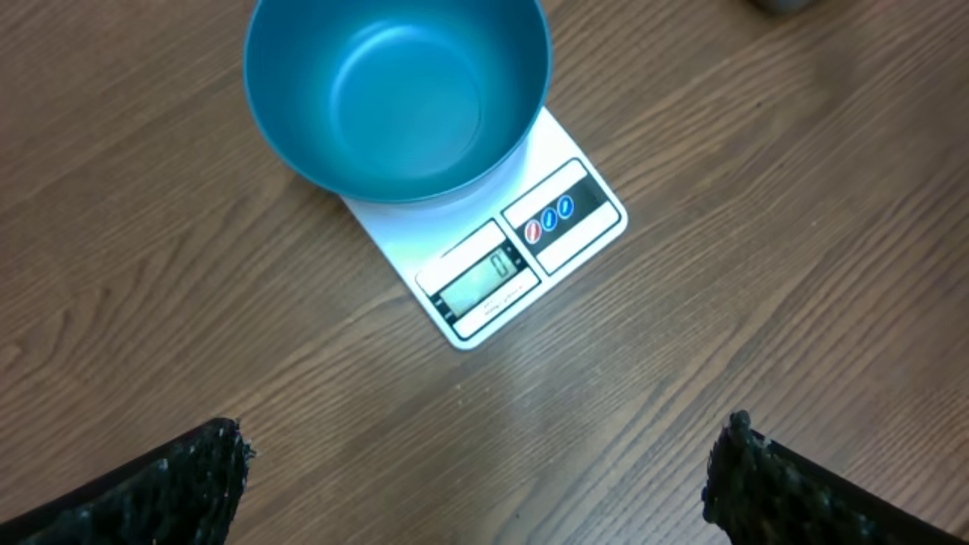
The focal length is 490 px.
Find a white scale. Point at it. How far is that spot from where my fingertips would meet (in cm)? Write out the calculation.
Where the fingertips would meet: at (482, 447), depth ≈ 9.5 cm
White scale: at (482, 244), depth ≈ 33.6 cm
Forward = object depth - fingertip depth = 33.6 - 9.5 = 24.1 cm
Right of the fingertips ≈ -0.2 cm
Down from the fingertips ≈ -5.3 cm
Total distance = √(forward² + right² + down²) = √(24.1² + (-0.2)² + (-5.3)²) = 24.7 cm
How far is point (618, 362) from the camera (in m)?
0.347
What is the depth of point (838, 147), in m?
0.374
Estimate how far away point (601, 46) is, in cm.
38.3
